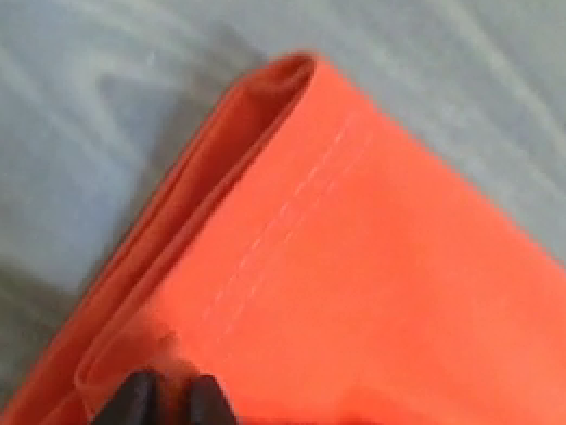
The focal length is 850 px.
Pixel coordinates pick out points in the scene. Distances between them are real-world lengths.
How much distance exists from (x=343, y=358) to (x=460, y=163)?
51 millimetres

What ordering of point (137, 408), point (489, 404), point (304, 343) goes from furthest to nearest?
point (489, 404) > point (304, 343) > point (137, 408)

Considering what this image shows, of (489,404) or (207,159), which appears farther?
(489,404)

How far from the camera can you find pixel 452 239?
187mm

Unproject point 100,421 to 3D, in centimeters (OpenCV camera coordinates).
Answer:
(-2.5, 2.9, 11.5)

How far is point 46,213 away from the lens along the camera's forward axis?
15.5 centimetres

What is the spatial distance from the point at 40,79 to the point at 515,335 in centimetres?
12.0

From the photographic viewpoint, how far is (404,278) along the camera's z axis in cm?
18.3

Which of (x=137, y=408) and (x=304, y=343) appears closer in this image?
(x=137, y=408)

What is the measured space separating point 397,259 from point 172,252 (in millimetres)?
50

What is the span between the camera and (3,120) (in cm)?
14.9

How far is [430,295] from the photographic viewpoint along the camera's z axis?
0.612 feet

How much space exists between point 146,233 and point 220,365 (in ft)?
0.100

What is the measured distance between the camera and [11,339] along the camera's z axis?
155 millimetres

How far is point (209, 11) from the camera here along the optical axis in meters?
0.164

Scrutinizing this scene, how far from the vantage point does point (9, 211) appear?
0.152m

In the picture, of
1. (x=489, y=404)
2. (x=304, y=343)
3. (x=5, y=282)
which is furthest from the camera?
(x=489, y=404)

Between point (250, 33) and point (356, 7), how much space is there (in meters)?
0.024

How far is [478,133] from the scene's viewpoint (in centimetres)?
19.6

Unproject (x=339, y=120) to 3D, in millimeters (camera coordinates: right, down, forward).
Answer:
(11, -18, 168)

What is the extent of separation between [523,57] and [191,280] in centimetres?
9.3

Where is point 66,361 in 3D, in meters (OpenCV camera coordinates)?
(-0.041, 0.028, 0.157)
